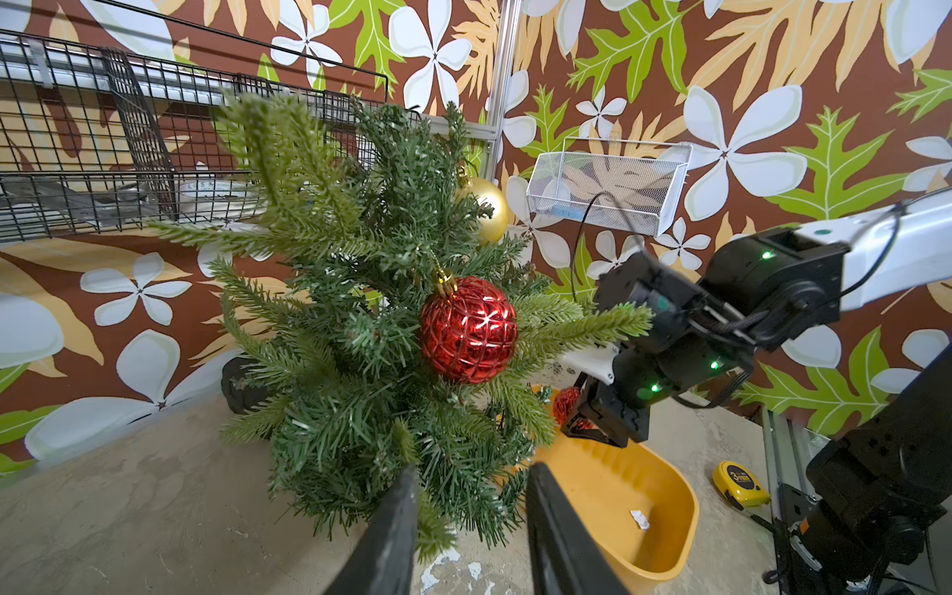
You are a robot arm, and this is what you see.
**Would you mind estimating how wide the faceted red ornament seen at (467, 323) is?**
Close to 5.0 centimeters.

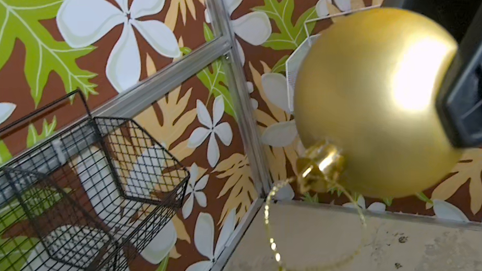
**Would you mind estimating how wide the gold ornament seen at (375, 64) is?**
Close to 4.0 centimeters.

